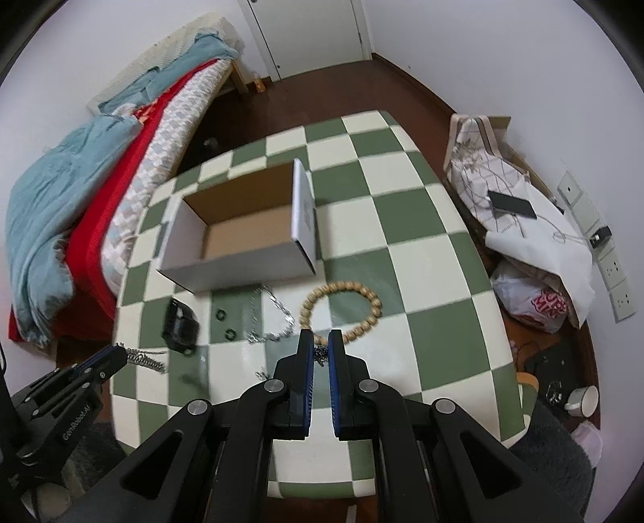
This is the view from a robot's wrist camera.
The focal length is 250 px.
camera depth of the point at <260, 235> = 0.3m
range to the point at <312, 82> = 1.5m
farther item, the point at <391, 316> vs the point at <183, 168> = The point at <183, 168>
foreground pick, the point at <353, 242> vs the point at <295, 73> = The point at <353, 242>
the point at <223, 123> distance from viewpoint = 1.5m
